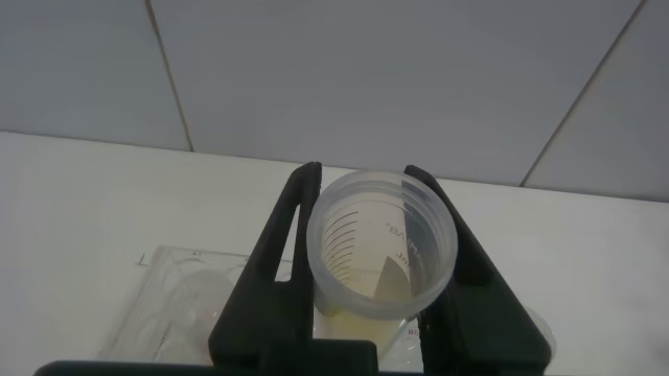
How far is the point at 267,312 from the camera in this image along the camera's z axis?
71 millimetres

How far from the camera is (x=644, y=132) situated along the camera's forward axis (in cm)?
33.6

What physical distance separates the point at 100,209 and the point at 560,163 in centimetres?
49.7

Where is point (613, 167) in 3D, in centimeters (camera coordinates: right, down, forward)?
(30.9, -2.7, 36.9)

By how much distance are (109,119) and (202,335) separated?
27.9 centimetres

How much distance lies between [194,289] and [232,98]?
0.193 meters

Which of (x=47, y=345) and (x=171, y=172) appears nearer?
(x=47, y=345)

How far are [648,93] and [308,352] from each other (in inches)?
15.82

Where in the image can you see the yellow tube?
(382, 251)

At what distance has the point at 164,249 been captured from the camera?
0.320 metres

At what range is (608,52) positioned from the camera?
0.287m

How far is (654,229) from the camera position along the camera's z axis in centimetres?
36.6

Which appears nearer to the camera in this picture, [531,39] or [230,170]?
[531,39]

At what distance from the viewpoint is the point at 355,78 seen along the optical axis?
32.6cm

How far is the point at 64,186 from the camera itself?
1.214 feet

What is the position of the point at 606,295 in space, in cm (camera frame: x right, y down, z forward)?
(25.1, 9.4, 30.7)

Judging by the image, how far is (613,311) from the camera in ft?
0.970

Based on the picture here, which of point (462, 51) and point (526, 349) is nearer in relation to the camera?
point (526, 349)
